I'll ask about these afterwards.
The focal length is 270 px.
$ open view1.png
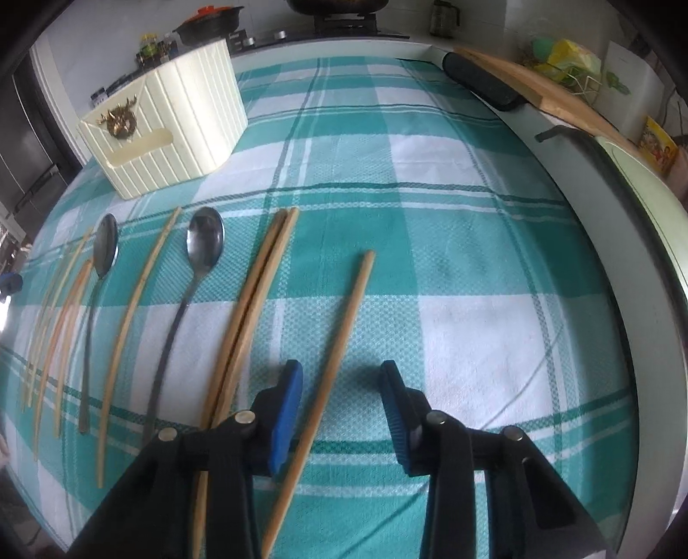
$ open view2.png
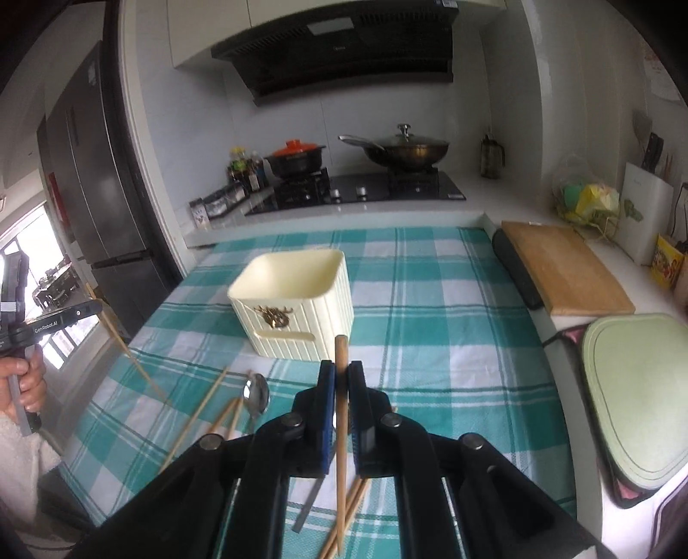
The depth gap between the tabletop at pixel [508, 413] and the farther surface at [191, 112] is 52.0 cm.
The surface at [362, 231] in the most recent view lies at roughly 73.1 cm from the camera.
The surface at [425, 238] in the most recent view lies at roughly 65.5 cm from the camera.
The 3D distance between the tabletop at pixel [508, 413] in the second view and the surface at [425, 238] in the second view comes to 49.2 cm.
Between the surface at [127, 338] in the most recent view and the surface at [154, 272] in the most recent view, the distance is 108.4 cm.
